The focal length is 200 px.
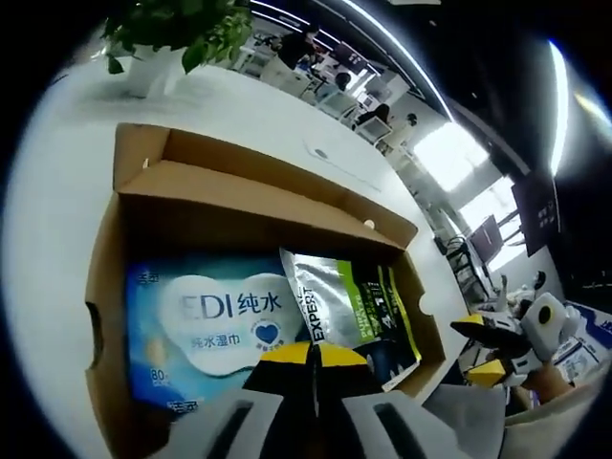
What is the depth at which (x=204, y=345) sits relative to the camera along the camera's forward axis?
0.339 ft

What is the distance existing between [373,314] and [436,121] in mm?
5865

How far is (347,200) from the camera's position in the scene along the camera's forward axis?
0.339 meters

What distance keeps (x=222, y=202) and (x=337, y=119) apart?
9.331ft

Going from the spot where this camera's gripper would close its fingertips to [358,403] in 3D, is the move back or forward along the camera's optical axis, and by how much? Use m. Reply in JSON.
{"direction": "back", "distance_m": 0.071}

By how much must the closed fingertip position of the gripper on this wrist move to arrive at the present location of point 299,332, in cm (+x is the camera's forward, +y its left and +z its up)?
(1.9, 0.9, -1.2)

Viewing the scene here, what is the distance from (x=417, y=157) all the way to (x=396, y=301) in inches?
208.00

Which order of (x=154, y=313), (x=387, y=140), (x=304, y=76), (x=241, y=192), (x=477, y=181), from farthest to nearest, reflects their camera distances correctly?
(x=477, y=181) > (x=387, y=140) > (x=304, y=76) > (x=241, y=192) > (x=154, y=313)

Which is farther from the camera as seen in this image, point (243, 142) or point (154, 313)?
point (243, 142)

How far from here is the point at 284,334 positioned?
13.6 centimetres

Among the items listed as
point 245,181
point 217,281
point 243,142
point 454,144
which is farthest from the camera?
point 454,144

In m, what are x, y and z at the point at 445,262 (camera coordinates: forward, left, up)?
(0.738, -0.558, -0.055)

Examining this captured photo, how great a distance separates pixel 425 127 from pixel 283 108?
532.0cm

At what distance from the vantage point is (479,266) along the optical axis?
3.099ft

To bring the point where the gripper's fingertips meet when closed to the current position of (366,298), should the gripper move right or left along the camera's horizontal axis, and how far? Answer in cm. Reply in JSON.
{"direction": "right", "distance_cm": 4.7}

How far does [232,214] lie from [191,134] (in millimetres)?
161

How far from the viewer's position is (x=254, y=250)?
152 millimetres

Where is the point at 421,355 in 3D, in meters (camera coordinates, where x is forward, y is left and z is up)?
(0.194, -0.127, -0.127)

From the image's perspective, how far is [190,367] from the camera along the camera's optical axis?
0.302 ft

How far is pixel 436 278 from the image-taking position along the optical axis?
1.806ft

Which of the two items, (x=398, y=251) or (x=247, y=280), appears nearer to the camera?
(x=247, y=280)

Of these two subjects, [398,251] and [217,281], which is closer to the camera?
[217,281]

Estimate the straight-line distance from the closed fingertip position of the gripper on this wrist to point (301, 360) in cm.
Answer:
3.8

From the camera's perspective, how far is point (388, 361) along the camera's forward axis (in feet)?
0.476

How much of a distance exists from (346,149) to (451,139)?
4.940m

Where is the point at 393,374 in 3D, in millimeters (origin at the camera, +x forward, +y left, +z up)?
(142, -68, -109)

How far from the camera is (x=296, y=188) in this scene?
0.959 feet
